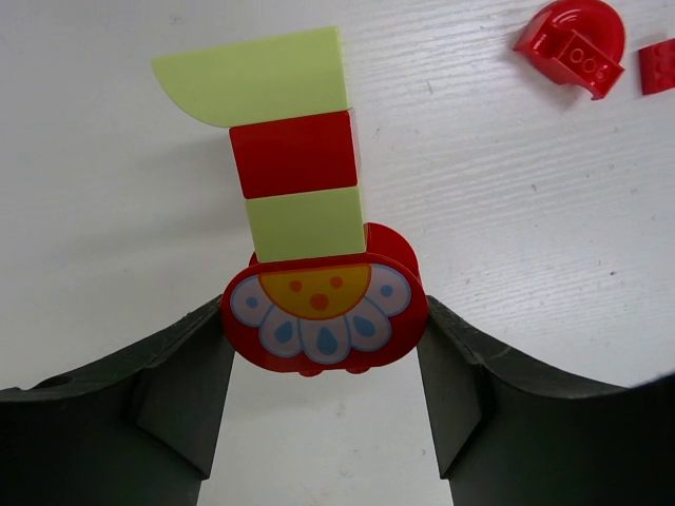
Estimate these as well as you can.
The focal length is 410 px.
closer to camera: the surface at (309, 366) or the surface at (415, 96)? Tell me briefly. Pretty sure it's the surface at (309, 366).
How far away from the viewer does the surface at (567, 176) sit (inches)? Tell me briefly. It's 9.0 inches away.
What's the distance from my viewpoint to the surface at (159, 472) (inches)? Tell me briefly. I'd say 3.4 inches.
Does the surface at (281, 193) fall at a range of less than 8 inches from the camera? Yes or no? yes
